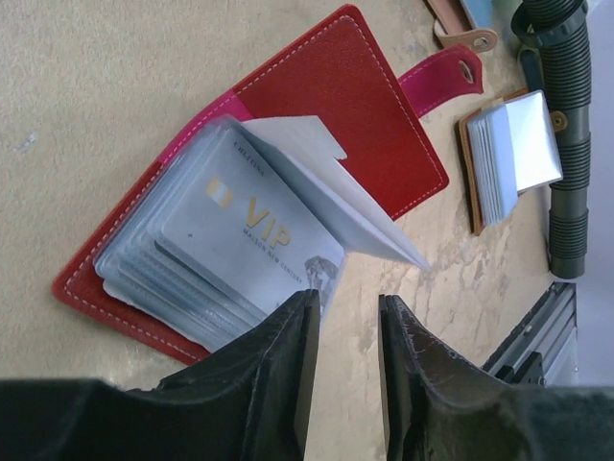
Counting only the direction the gripper points, the red cover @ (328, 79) is ahead of the jaw tips by 0.079 meters.
To be level with the red strap, the gripper must still advance 0.104 meters.
The side-to-side move that centers the gripper on the red cover is 0.009 meters left.
The red strap is positioned to the gripper's right.
